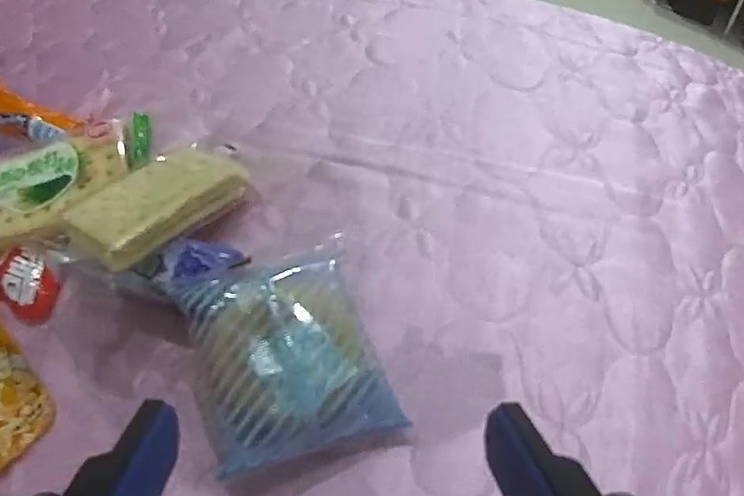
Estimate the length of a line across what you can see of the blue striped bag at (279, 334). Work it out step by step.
Real size: about 6.8 cm
Opposite edges: (259, 265), (315, 452)
Apparent size = sqrt((315 - 259)^2 + (452 - 265)^2) = 195 px
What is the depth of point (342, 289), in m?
0.180
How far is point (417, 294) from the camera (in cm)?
18.9
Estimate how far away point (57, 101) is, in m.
0.266
